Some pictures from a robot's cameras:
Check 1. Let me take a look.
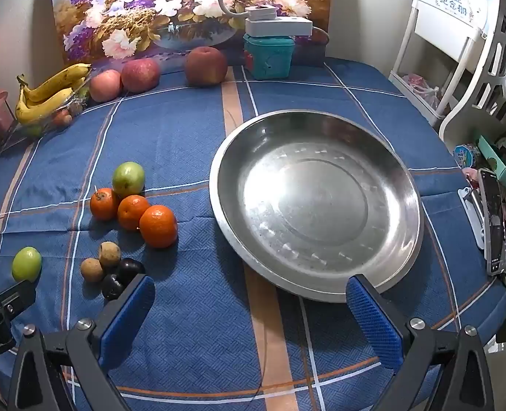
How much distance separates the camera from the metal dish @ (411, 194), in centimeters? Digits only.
21.4
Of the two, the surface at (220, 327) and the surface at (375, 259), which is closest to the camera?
surface at (220, 327)
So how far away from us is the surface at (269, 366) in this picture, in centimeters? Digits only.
15.1
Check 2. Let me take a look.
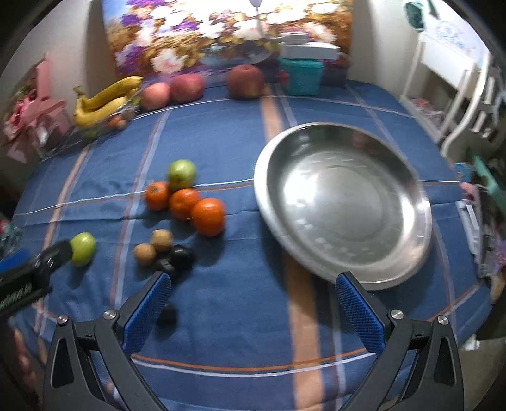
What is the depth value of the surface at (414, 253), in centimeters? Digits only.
16.1
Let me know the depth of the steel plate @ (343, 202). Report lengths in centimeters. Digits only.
22.1
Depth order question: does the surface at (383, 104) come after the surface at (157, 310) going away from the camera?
yes
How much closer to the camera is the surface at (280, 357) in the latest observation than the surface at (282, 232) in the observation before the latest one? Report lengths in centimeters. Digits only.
7.5
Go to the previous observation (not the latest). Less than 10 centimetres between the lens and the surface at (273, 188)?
no
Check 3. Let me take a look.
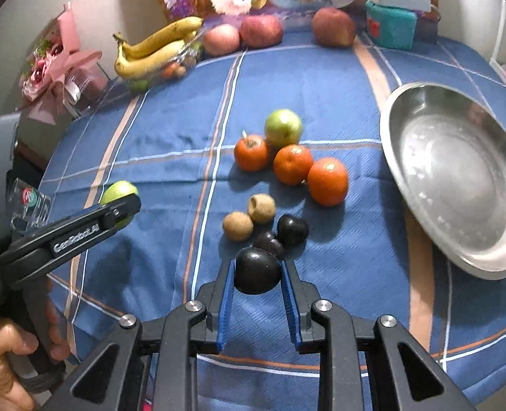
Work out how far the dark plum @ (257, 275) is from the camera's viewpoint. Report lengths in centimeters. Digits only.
11.6
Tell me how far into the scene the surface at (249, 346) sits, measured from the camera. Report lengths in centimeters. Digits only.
15.0
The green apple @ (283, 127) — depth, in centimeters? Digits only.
18.6
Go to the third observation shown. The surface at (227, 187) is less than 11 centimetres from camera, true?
no
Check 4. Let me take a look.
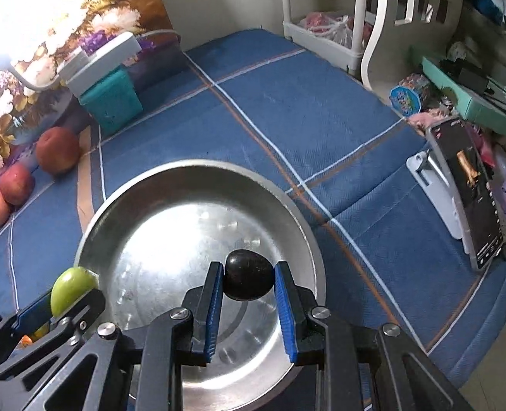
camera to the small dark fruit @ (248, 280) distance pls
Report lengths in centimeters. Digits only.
11.6
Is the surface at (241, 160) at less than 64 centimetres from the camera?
yes
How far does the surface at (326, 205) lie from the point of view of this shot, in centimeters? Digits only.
22.2
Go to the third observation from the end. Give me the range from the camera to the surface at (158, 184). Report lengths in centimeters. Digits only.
21.2
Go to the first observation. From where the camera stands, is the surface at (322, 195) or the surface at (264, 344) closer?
surface at (264, 344)
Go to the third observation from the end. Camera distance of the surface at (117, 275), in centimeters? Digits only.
18.5
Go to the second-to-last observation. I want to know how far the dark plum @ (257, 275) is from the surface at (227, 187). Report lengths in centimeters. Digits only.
12.0
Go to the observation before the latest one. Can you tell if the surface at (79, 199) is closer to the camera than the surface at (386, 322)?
no
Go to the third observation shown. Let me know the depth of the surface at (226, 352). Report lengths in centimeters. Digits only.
15.1
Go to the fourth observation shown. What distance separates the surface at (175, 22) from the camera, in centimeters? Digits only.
35.2
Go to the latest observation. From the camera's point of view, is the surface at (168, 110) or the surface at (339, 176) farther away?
surface at (168, 110)
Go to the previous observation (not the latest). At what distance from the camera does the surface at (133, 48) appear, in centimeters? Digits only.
31.5
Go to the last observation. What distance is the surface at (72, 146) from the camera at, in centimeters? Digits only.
27.6
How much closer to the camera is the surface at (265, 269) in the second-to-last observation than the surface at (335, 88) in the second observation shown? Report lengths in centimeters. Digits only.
26.1
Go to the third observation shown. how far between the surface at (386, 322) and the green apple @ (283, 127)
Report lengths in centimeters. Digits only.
17.0
